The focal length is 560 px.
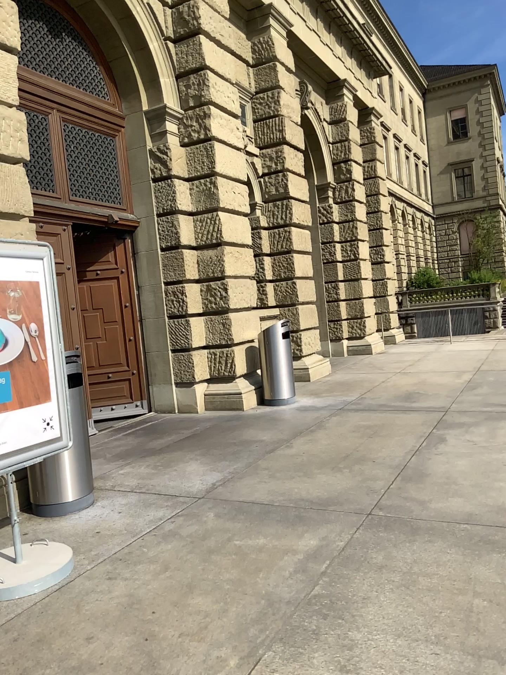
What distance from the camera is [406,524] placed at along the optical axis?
362cm

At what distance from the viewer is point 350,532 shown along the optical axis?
11.8 feet

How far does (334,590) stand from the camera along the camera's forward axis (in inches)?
115

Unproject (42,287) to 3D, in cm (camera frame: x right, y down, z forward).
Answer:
(-134, -27, 358)

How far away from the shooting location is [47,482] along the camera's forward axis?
14.2ft

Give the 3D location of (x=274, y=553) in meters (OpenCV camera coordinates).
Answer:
(0.13, 1.34, 3.37)

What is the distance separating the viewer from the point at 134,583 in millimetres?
3166

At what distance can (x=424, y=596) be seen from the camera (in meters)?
2.80

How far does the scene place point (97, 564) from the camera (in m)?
3.44

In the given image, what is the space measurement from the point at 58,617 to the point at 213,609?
80 cm

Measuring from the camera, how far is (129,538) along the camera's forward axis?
380cm

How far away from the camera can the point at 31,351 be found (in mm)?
3584

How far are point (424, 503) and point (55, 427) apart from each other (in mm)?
2556

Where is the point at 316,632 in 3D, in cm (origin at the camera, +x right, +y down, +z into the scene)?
(29, 137, 255)
